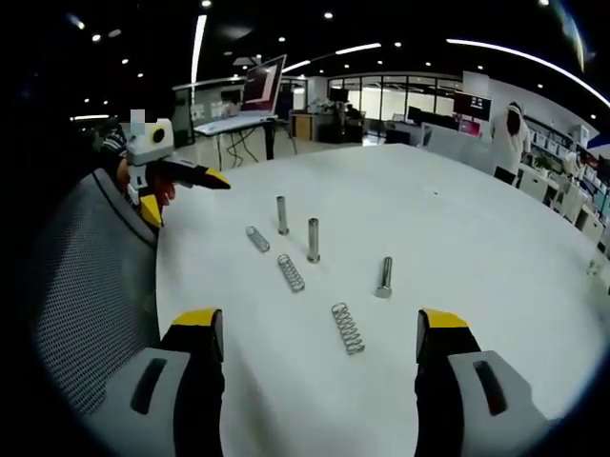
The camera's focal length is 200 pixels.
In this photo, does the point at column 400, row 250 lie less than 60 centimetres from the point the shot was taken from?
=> Yes.
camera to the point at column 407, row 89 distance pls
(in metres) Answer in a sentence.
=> From the lens, the point at column 407, row 89 is about 4.090 metres away.
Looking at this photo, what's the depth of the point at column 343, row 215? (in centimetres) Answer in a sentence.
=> The distance between the lens and the point at column 343, row 215 is 35.2 centimetres.
